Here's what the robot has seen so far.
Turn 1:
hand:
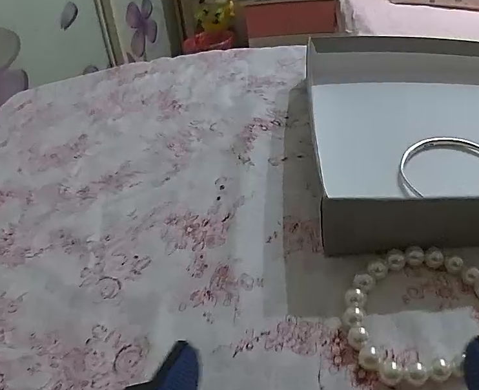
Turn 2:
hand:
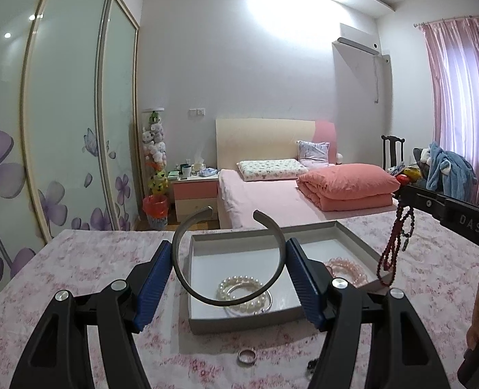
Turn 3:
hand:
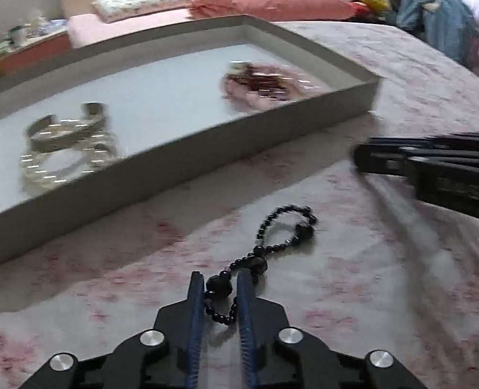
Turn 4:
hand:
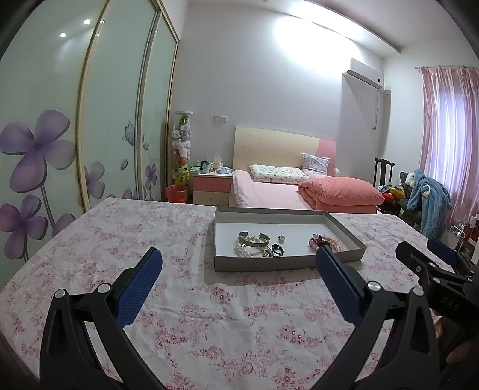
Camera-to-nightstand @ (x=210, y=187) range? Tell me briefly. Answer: Looks like 213.5cm.
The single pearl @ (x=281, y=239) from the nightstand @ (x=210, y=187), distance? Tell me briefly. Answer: Best guess: 178.2cm.
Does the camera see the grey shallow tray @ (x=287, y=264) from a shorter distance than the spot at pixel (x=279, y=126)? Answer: Yes.
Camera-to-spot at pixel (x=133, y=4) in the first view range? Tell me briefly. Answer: About 157.0cm.
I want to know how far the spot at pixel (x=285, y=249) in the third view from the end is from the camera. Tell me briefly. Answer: Roughly 11.3cm.
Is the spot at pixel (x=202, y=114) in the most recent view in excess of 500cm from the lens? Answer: No.
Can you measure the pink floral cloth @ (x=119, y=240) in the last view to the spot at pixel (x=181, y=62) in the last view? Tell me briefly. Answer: 249.0cm
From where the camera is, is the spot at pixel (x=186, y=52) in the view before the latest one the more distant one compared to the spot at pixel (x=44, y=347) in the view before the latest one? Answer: Yes.
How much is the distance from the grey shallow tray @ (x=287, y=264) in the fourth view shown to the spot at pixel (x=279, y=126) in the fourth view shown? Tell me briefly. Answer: Roughly 230.4cm in a straight line.
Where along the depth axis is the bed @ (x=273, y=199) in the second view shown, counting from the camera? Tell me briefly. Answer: Estimated at 150.5cm.
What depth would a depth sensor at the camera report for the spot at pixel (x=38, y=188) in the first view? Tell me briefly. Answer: 27.0cm or so.
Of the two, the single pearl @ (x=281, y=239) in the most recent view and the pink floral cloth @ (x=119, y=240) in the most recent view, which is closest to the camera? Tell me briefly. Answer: Pretty sure it's the pink floral cloth.
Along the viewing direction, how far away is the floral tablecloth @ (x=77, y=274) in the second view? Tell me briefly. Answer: Roughly 28.5cm from the viewpoint.
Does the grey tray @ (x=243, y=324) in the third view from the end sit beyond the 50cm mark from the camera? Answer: No.
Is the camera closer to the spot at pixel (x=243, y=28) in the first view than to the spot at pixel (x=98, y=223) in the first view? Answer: No.
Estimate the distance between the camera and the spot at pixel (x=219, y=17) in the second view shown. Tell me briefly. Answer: Depth: 180.2cm.
